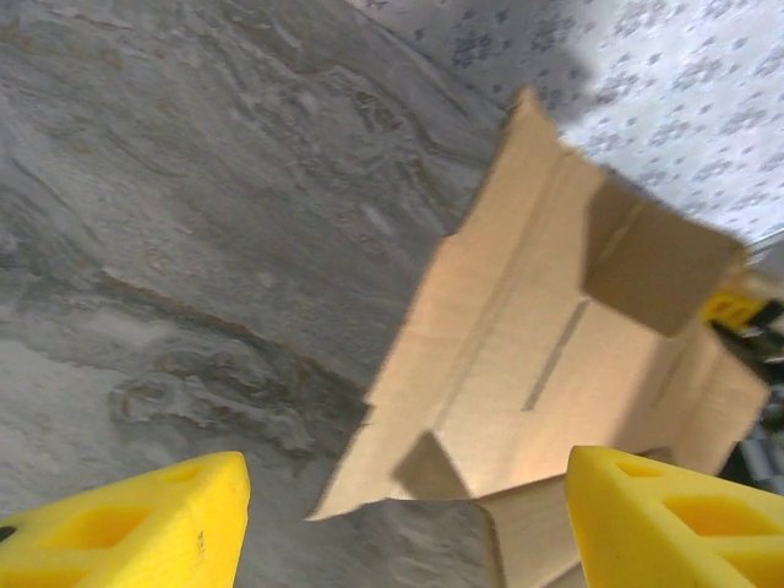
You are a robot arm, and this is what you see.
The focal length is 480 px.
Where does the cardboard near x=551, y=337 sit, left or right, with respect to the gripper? right
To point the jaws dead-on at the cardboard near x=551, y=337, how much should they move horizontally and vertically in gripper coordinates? right by 6.5 cm and down by 3.7 cm
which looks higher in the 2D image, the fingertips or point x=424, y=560 the fingertips
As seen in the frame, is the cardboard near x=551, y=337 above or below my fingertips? above
